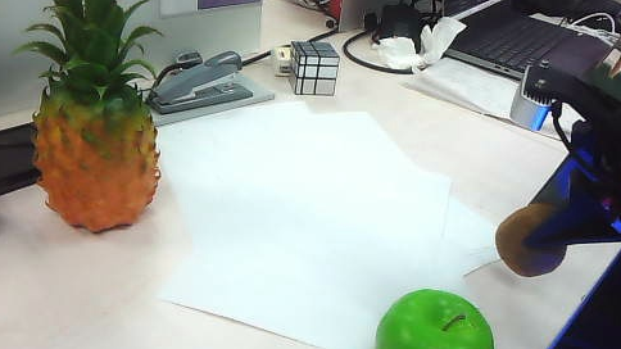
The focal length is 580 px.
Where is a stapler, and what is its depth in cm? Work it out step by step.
Position in the image: (175, 95)
Edge pixels: (192, 67), (202, 106)
Apparent span = √((202 − 192)² + (106 − 67)²) = 40 px
Actual span ≈ 5.0 cm
Depth = focal length × actual span / apparent span = 580 × 5.0 / 40 = 72.5 cm
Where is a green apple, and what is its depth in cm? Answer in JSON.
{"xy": [434, 336], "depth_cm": 37.0}
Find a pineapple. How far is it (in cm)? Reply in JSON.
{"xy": [94, 143], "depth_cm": 46.3}
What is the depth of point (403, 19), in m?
1.080
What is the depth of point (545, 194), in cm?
50.2
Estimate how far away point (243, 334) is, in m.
0.439
